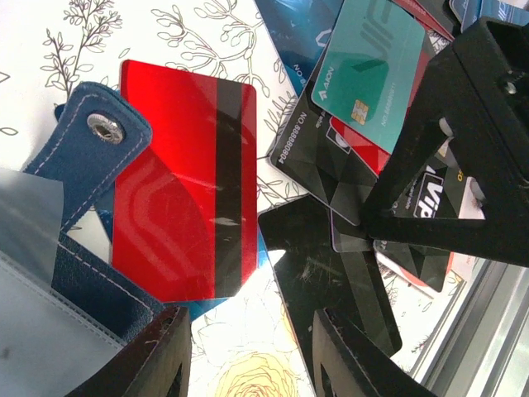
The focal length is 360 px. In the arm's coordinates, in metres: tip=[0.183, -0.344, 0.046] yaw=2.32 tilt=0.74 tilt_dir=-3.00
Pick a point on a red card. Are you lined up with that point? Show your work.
Red card: at (185, 198)
Where the gripper would land, going straight down: (204, 307)
Offset right in the picture ~ -0.008 m
Offset up in the picture ~ 0.039 m
Picture right, in the arm's axes = (cos(yaw), sin(yaw)) = (cos(2.32), sin(2.32)) = (-0.681, 0.732)
Picture up, in the arm's axes = (-sin(yaw), cos(yaw)) = (-0.732, -0.681)
Move = offset right * picture right + offset up * picture up = -0.008 * (-0.681, 0.732) + 0.039 * (-0.732, -0.681) = (-0.023, -0.032) m
Goal = tip + move = (0.183, -0.344) + (-0.023, -0.032) = (0.160, -0.376) m
Distance to move = sqrt((-0.023)**2 + (-0.032)**2) = 0.039 m
Lined up (within 0.02 m)? 0.039 >= 0.02, so no
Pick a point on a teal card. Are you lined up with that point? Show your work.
Teal card: at (360, 93)
Where the gripper would land, going straight down: (204, 307)
Offset right in the picture ~ 0.076 m
Offset up in the picture ~ 0.095 m
Picture right, in the arm's axes = (cos(yaw), sin(yaw)) = (cos(2.32), sin(2.32)) = (-0.681, 0.732)
Picture up, in the arm's axes = (-sin(yaw), cos(yaw)) = (-0.732, -0.681)
Move = offset right * picture right + offset up * picture up = 0.076 * (-0.681, 0.732) + 0.095 * (-0.732, -0.681) = (-0.121, -0.009) m
Goal = tip + move = (0.183, -0.344) + (-0.121, -0.009) = (0.062, -0.353) m
Distance to move = sqrt((-0.121)**2 + (-0.009)**2) = 0.121 m
Lined up (within 0.02 m)? 0.121 >= 0.02, so no
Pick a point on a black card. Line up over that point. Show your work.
Black card: at (326, 279)
Where the gripper would land, going straight down: (204, 307)
Offset right in the picture ~ 0.055 m
Offset up in the picture ~ 0.008 m
Picture right, in the arm's axes = (cos(yaw), sin(yaw)) = (cos(2.32), sin(2.32)) = (-0.681, 0.732)
Picture up, in the arm's axes = (-sin(yaw), cos(yaw)) = (-0.732, -0.681)
Move = offset right * picture right + offset up * picture up = 0.055 * (-0.681, 0.732) + 0.008 * (-0.732, -0.681) = (-0.043, 0.035) m
Goal = tip + move = (0.183, -0.344) + (-0.043, 0.035) = (0.140, -0.309) m
Distance to move = sqrt((-0.043)**2 + 0.035**2) = 0.055 m
Lined up before moving (within 0.02 m)? 0.055 >= 0.02, so no
